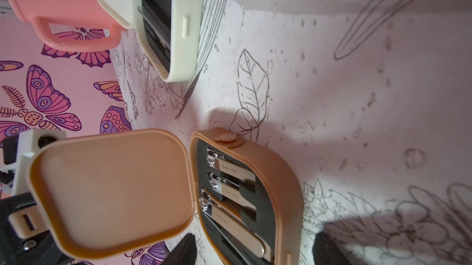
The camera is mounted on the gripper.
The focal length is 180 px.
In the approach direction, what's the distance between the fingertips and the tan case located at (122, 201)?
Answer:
Around 5.9 cm to go.
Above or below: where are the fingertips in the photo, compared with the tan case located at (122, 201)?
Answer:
In the photo, the fingertips are below the tan case located at (122, 201).
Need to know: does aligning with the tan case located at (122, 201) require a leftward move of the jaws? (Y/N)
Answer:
Y.
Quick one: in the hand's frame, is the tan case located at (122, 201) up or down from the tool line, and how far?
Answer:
It's 3.1 cm down in the gripper's frame.
